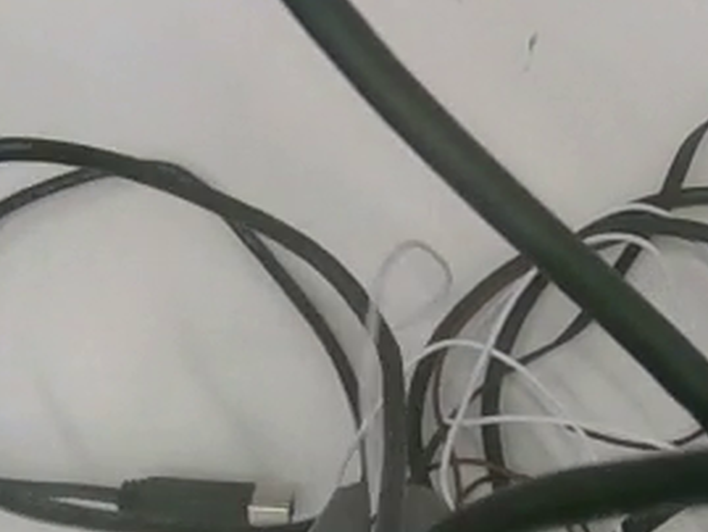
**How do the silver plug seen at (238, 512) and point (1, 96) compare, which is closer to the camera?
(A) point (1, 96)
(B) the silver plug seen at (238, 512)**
(B) the silver plug seen at (238, 512)

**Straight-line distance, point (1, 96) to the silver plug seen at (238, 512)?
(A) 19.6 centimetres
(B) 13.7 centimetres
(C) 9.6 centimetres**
(A) 19.6 centimetres

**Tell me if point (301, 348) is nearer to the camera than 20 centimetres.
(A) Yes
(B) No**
(B) No

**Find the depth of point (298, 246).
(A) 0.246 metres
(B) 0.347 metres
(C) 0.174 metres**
(B) 0.347 metres

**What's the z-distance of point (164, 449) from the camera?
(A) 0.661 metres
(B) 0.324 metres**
(B) 0.324 metres

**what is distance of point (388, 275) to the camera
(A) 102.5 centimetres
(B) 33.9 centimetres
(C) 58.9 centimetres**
(B) 33.9 centimetres

